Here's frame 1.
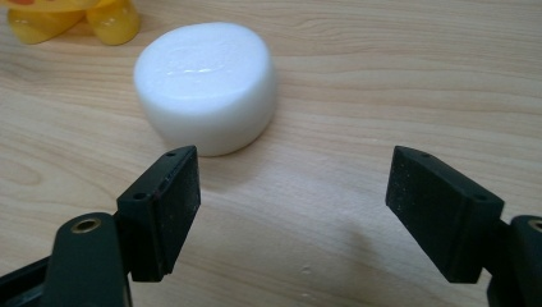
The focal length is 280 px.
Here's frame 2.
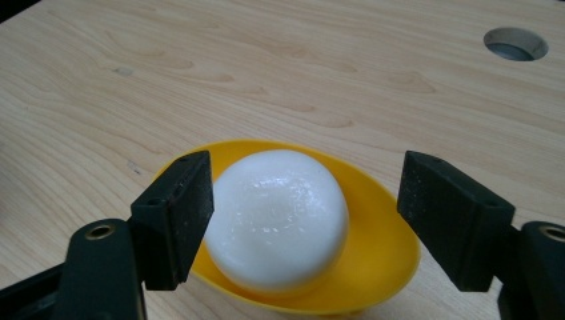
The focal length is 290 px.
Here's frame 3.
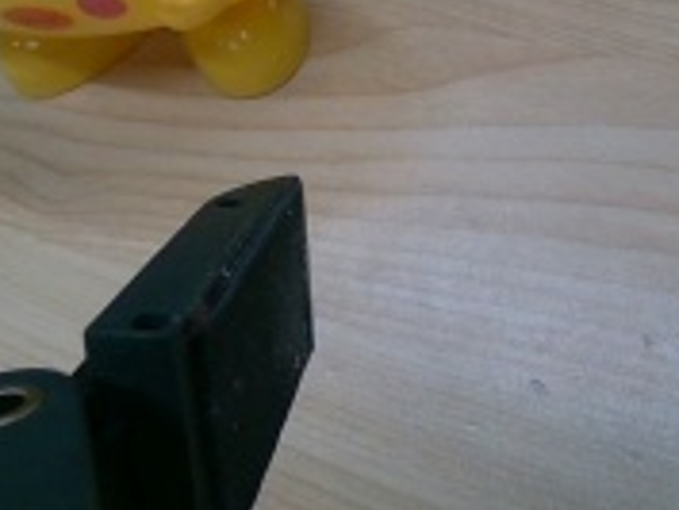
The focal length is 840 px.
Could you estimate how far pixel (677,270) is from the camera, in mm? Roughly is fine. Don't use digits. One hundred fifty-nine millimetres.
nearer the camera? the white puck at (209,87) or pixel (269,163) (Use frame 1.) The white puck at (209,87).
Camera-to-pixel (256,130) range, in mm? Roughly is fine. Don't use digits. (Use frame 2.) Two hundred thirty-one millimetres.
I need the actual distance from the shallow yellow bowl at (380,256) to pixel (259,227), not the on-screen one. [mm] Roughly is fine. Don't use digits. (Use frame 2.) Fifty-six millimetres.
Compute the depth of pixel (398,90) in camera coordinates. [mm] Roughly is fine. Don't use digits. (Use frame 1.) One hundred fifty-nine millimetres.
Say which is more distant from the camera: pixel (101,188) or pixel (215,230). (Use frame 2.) Pixel (101,188).
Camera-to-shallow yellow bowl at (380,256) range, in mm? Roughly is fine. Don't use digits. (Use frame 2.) One hundred twenty-eight millimetres.
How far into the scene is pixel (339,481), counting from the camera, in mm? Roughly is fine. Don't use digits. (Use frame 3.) One hundred fifty-nine millimetres.
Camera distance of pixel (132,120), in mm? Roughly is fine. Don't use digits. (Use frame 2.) Two hundred fifty millimetres.
